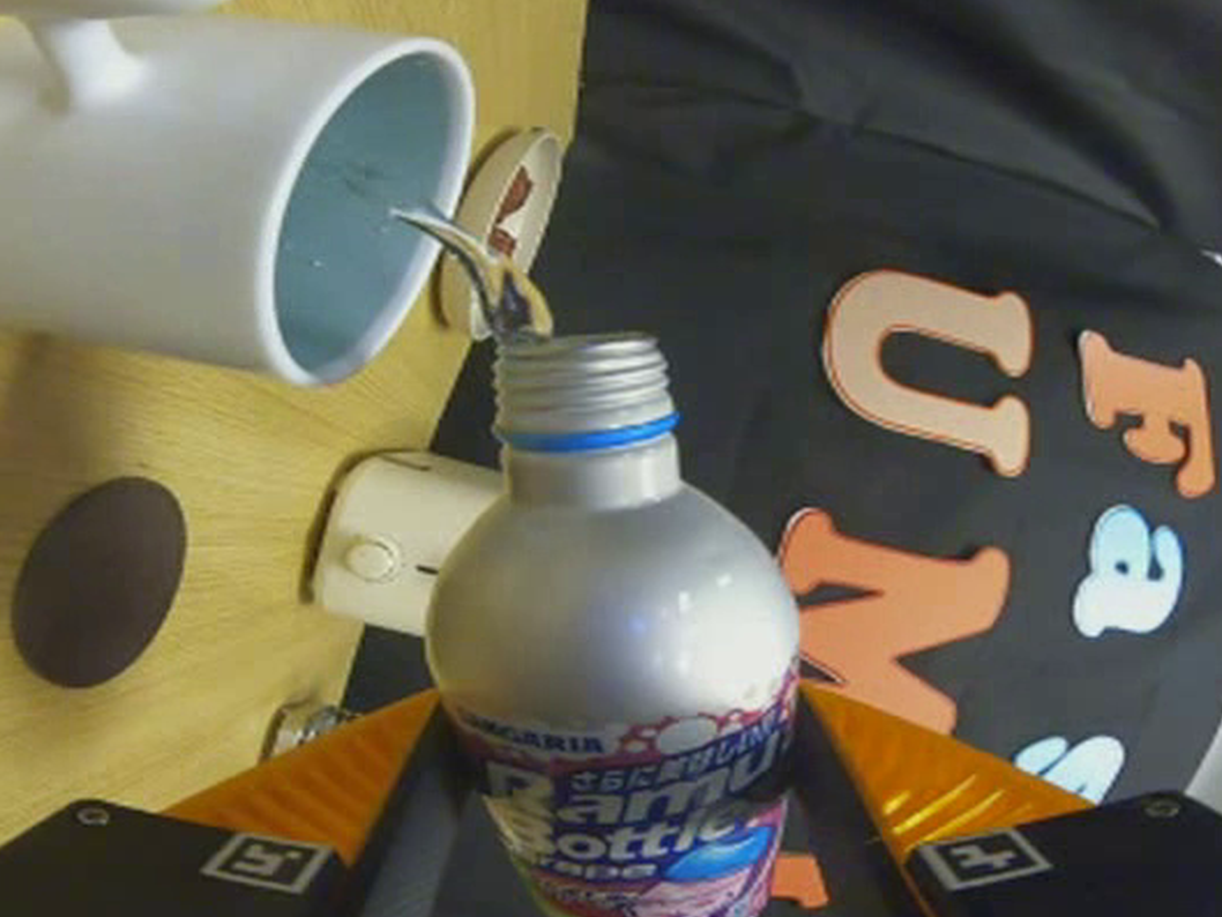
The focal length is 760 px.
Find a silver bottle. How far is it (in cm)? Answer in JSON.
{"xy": [613, 629], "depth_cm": 10.2}
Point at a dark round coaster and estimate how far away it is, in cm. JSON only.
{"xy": [109, 548], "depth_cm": 21.2}
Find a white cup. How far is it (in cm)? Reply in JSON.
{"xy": [151, 162], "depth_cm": 7.8}
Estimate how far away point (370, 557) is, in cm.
44.2
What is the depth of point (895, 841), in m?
0.082
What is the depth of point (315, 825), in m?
0.087
